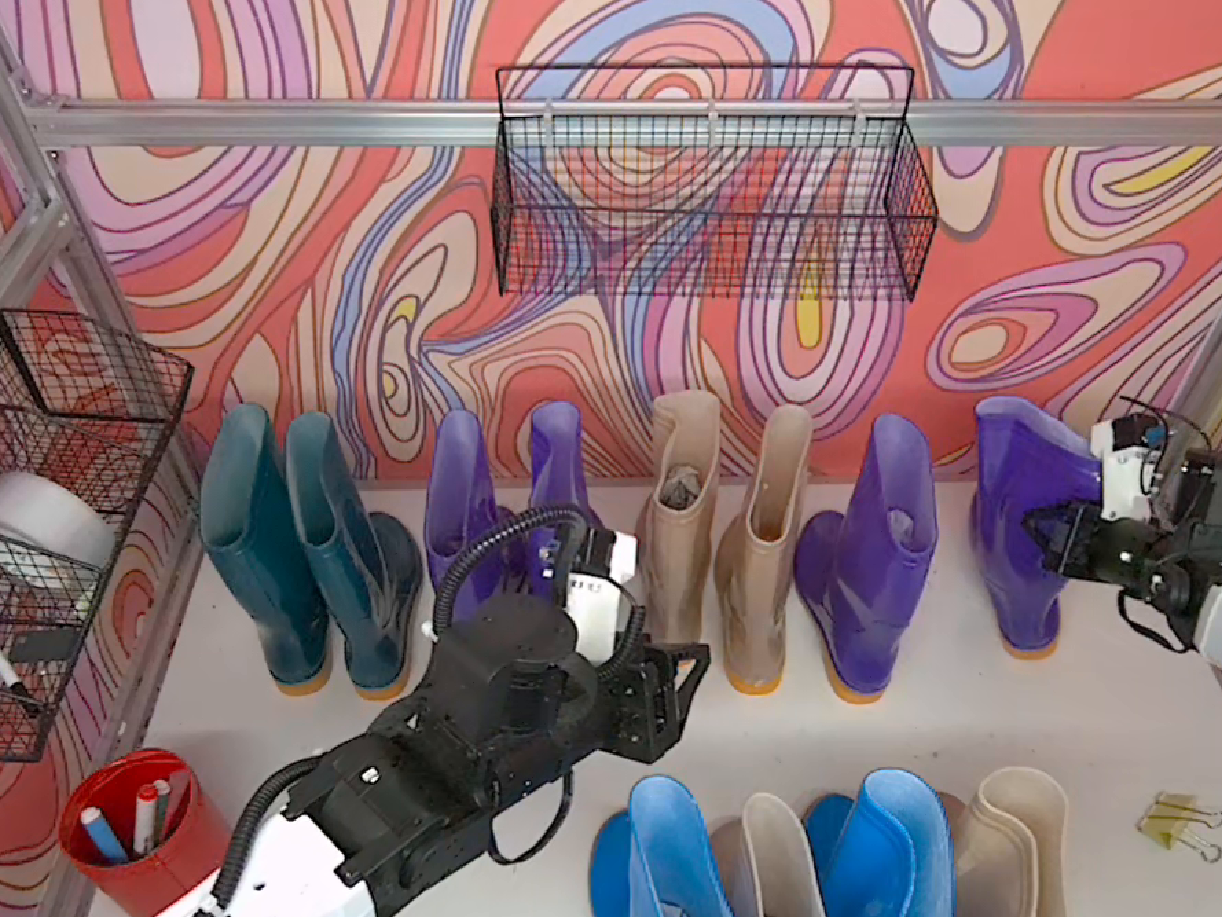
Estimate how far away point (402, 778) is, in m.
0.51
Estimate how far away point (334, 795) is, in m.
0.50
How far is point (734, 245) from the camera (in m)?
1.03
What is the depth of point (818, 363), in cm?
114.7
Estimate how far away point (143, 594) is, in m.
1.15
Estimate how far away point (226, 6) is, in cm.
85.3
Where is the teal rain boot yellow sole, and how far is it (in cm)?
(261, 554), 83.4 cm
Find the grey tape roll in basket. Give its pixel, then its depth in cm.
(46, 528), 74.5 cm
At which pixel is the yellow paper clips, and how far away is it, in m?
(1181, 811), 0.932 m
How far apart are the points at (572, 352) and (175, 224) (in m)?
0.42
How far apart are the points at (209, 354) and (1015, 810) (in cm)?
94.2
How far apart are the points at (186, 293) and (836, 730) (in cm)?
81.1
